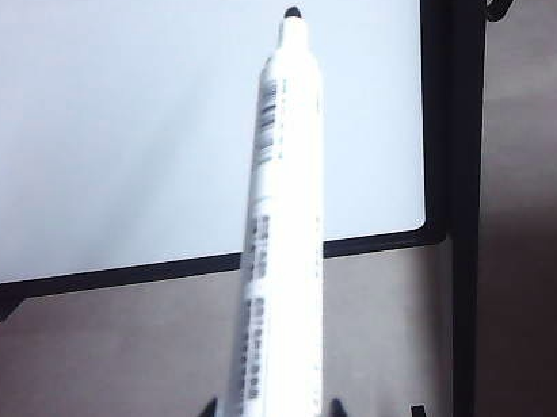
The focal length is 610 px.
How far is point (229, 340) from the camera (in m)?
1.365
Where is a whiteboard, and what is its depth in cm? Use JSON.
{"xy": [77, 65], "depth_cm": 38.2}
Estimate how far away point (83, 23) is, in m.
0.369
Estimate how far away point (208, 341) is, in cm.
136.8
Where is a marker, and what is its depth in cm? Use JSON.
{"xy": [277, 381], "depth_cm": 9.6}
